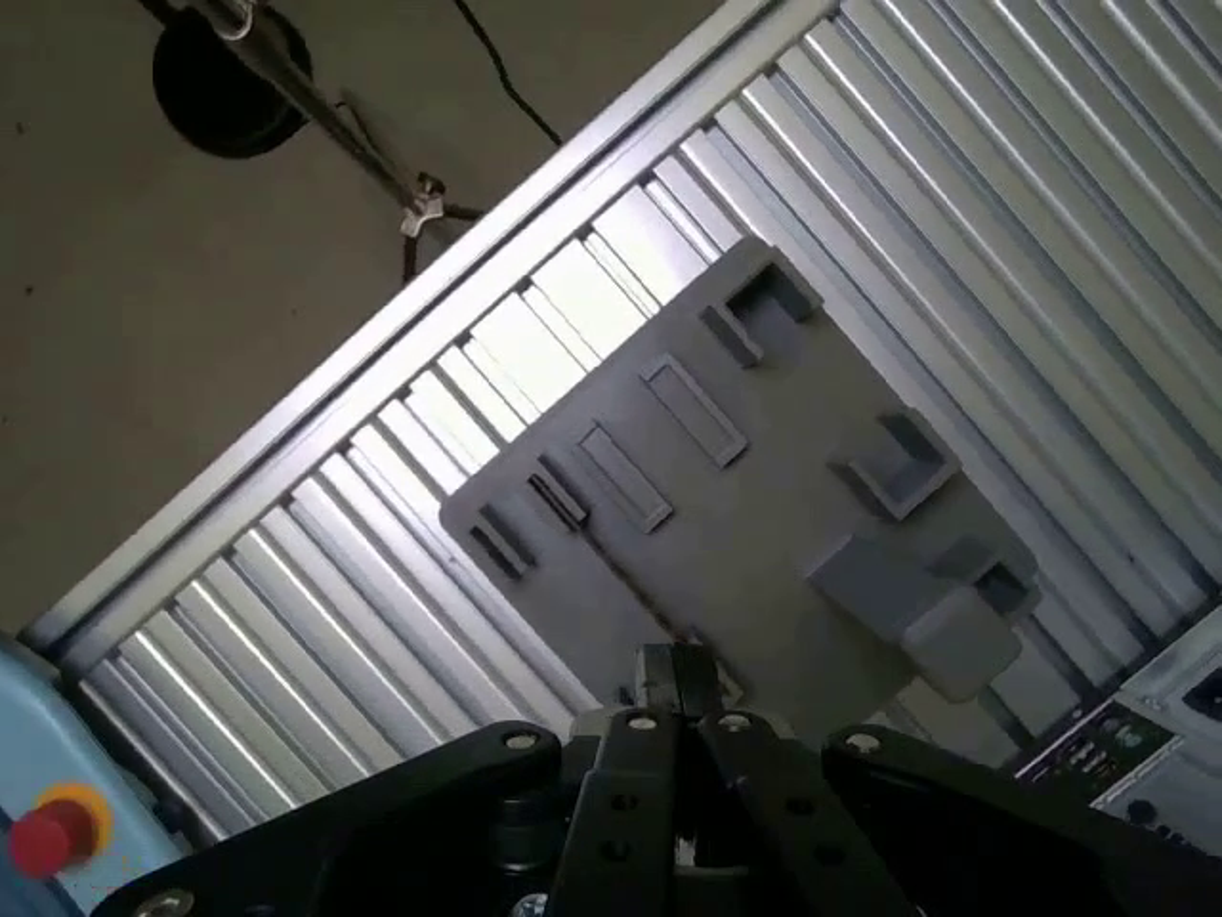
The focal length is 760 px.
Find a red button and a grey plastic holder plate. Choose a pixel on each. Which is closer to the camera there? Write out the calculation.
Red button: at (52, 839), depth ≈ 31.9 cm
Grey plastic holder plate: at (736, 440), depth ≈ 35.1 cm
Compare the depths: 31.9 < 35.1
Answer: red button
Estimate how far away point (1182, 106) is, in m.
0.356
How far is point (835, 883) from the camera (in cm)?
7.2
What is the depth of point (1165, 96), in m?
0.357
